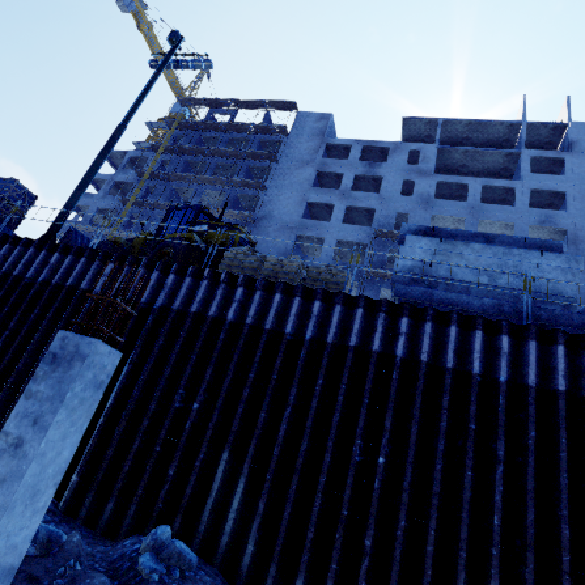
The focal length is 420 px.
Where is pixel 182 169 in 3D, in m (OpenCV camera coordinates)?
(-12.73, -14.45, 47.26)

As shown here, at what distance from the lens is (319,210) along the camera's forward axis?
42975 mm

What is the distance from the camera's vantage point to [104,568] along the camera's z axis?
722cm

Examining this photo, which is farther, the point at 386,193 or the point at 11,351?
the point at 386,193

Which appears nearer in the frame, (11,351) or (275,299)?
(275,299)

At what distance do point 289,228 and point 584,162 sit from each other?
2754cm

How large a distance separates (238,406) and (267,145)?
43.6 meters

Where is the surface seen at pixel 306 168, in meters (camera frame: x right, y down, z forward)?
(1.54, -13.36, 43.15)

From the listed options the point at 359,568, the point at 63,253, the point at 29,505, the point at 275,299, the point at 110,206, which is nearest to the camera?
the point at 29,505

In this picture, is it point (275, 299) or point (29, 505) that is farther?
point (275, 299)

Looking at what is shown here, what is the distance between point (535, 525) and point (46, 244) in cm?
1379

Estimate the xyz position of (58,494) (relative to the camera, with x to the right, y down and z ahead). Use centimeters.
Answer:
(-491, 414, 940)

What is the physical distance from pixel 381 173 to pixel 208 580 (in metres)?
38.8

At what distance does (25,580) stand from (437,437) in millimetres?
6785

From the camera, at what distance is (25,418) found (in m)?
5.13

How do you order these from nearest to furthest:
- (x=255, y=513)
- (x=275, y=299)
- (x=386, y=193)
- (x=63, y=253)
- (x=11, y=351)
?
(x=255, y=513)
(x=275, y=299)
(x=11, y=351)
(x=63, y=253)
(x=386, y=193)

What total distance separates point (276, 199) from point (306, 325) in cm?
3406

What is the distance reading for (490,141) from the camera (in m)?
43.4

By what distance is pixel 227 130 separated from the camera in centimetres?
4573

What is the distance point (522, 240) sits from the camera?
10881 millimetres

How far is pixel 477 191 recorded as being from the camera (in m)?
37.7

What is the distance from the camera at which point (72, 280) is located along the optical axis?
1174cm

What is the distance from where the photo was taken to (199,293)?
35.0 ft
